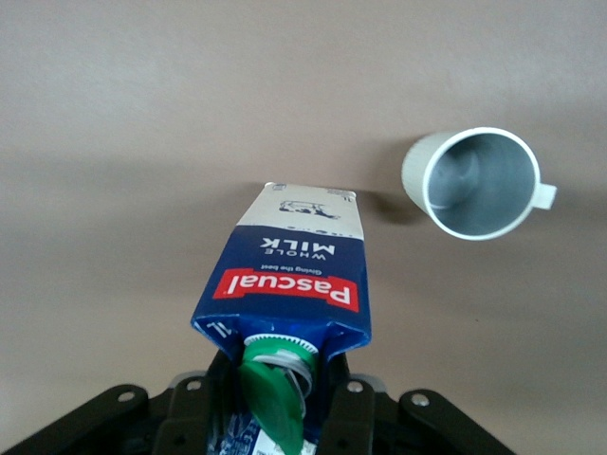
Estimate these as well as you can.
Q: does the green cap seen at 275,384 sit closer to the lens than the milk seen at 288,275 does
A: Yes.
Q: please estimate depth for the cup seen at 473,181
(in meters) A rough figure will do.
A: 0.35 m.
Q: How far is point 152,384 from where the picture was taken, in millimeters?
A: 438 mm.
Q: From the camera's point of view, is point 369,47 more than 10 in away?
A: Yes.
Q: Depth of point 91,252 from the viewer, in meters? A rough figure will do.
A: 0.40 m.
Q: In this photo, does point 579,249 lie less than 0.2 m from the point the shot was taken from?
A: No.
